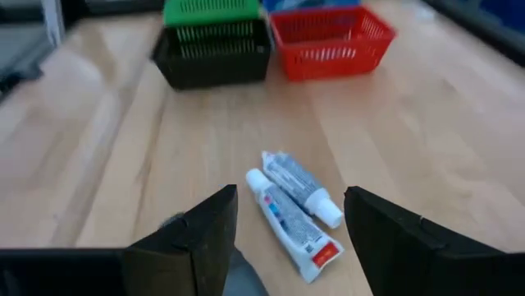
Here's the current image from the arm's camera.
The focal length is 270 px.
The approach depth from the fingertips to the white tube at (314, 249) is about 2in.
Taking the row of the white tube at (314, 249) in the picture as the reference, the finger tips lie above it.
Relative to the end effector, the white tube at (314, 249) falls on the right.
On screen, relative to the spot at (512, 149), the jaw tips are lower.
